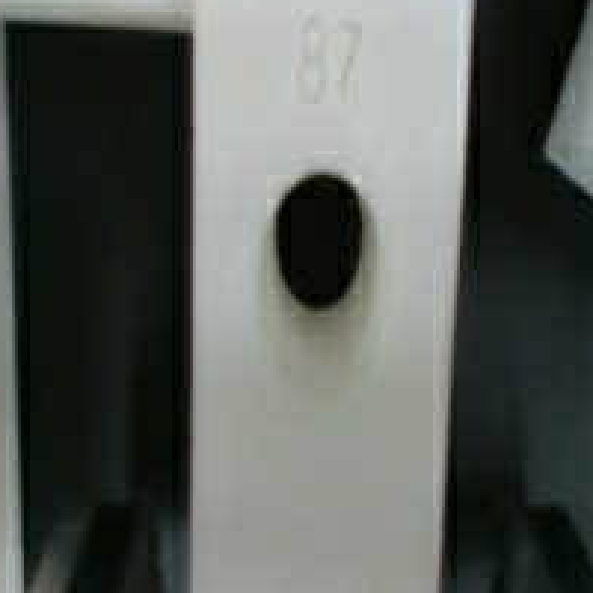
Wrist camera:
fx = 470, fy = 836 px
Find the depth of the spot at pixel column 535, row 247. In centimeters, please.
8.3cm.

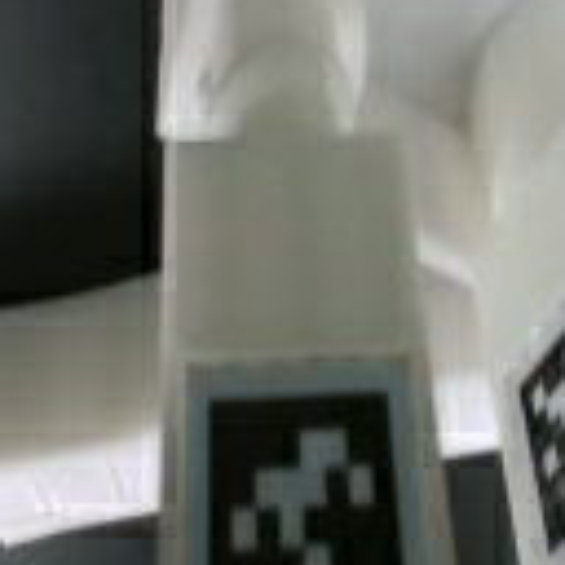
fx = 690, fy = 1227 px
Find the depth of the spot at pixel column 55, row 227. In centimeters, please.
17.8cm.

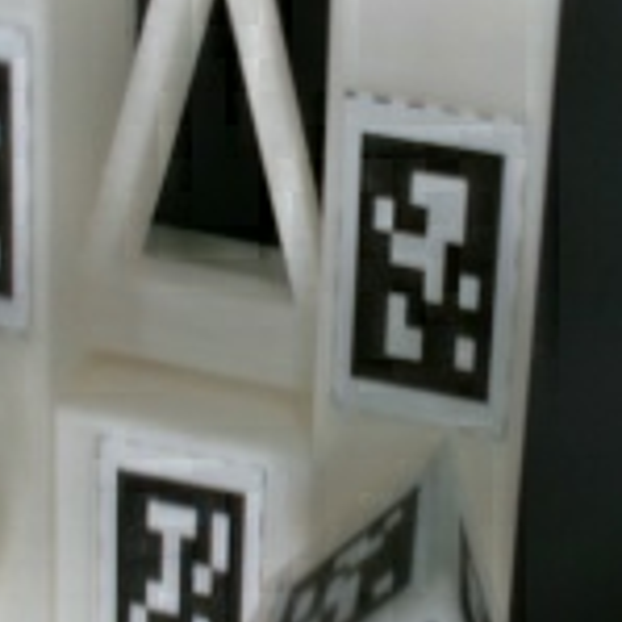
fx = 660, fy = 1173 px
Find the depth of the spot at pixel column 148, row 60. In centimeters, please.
10.6cm.

